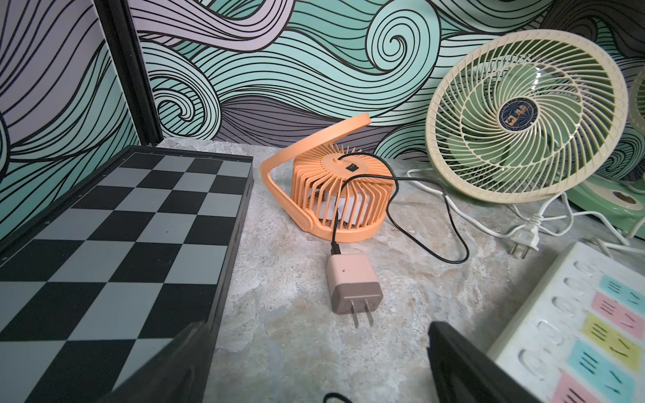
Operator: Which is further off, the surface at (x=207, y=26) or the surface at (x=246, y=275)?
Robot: the surface at (x=207, y=26)
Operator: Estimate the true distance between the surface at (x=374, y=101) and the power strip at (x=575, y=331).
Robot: 401 millimetres
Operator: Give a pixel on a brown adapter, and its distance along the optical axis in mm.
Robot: (x=352, y=289), 190 millimetres
